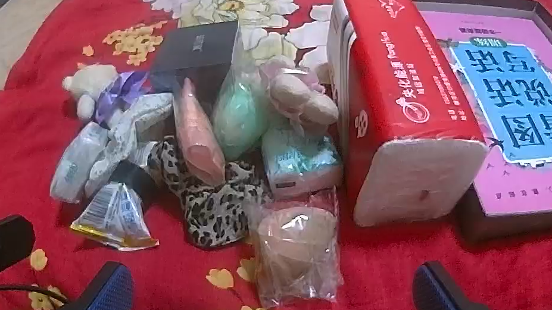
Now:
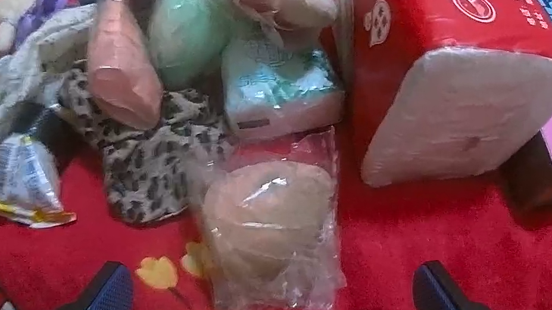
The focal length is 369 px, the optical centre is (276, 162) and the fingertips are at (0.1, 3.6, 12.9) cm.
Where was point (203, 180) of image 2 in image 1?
[260, 215]
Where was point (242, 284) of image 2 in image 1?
[279, 281]
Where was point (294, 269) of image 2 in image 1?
[312, 270]
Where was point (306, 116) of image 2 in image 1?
[319, 180]
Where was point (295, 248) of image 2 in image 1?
[313, 256]
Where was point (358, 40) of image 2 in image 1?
[351, 132]
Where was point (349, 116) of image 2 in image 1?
[345, 180]
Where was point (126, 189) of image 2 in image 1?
[199, 224]
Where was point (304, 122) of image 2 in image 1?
[317, 184]
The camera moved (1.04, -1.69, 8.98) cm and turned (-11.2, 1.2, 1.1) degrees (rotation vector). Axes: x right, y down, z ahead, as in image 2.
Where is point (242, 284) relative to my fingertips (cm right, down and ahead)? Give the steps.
In image 1: (279, 281)
Lens distortion: small
With the camera's turn undone = (279, 281) rotated by (11.2, -1.2, -1.1) degrees = (273, 205)
Parallax in y = 205 - 284 = -79 px
Pixels from centre = 205 - 162 = 43 px
Depth = (focal length * move down - pixels from centre * move ahead) / parallax = (369 * (-1.69) - 43 * 8.98) / (-79) = (-623.61 - 386.14) / (-79) = -1009.75 / (-79) = 12.8 cm
Right of the camera ~ -1.3 cm
Down from the camera ~ 4.4 cm
From the fingertips = (right, down, depth) - fingertips = (-1.3, 4.4, 12.8) - (0.1, 3.6, 12.9) = (-1.4, 0.8, -0.1) cm
Is that point where the fingertips would close? yes
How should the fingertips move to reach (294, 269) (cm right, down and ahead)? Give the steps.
In image 1: (312, 270)
Lens distortion: small
With the camera's turn undone = (312, 270) rotated by (11.2, -1.2, -1.1) degrees = (304, 194)
Parallax in y = 194 - 269 = -75 px
Pixels from centre = 194 - 162 = 32 px
Depth = (focal length * move down - pixels from centre * move ahead) / parallax = (369 * (-1.69) - 32 * 8.98) / (-75) = (-623.61 - 287.36) / (-75) = -910.97 / (-75) = 12.1 cm
Right of the camera = (x - centre x) * depth / focal length = (294 - 276) * 12.1 / 369 = 0.6 cm
Down from the camera = (y - centre y) * depth / focal length = (269 - 162) * 12.1 / 369 = 3.5 cm
From the fingertips = (right, down, depth) - fingertips = (0.6, 3.5, 12.1) - (0.1, 3.6, 12.9) = (0.5, -0.1, -0.8) cm
Is that point where the fingertips would close? yes
